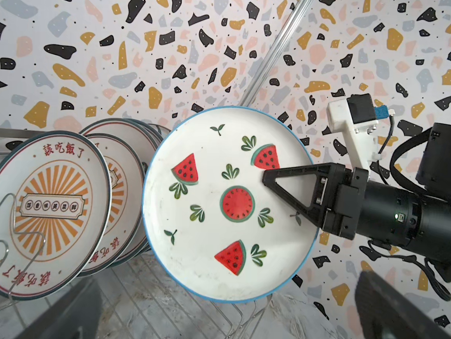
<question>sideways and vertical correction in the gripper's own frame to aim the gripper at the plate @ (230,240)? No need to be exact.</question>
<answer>1 cm to the right, 14 cm down.</answer>
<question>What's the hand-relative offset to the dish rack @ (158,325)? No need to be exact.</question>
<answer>10 cm to the left, 31 cm down, 17 cm forward.</answer>
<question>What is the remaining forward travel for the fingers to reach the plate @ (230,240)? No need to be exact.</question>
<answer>16 cm.</answer>
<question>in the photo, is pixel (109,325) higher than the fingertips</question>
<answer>No.</answer>
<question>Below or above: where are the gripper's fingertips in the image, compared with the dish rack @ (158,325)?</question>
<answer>Above.</answer>
